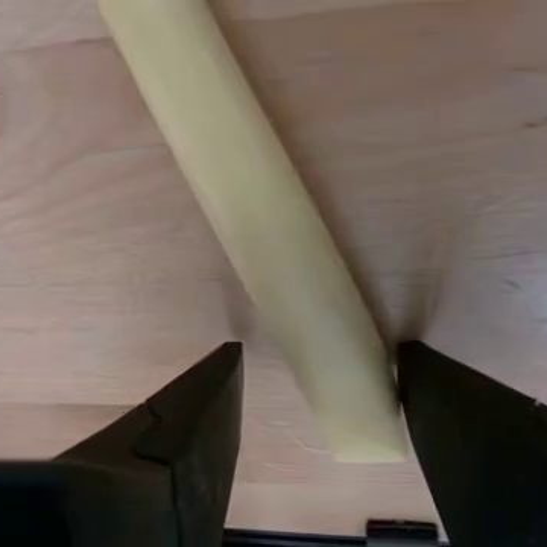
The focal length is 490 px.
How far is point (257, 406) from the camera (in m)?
0.120
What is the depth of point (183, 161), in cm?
8.8
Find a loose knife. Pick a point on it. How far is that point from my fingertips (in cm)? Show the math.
Where the fingertips would meet: pixel (320, 360), depth ≈ 10.9 cm
Loose knife: pixel (263, 245), depth ≈ 9.0 cm
Ahead = object depth − fingertip depth = 9.0 − 10.9 = -1.9 cm
Right of the fingertips ≈ -1.2 cm
Down from the fingertips ≈ -2.4 cm
Straight-line distance = √(ahead² + right² + down²) = √((-1.9)² + (-1.2)² + (-2.4)²) = 3.3 cm
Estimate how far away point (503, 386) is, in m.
0.080
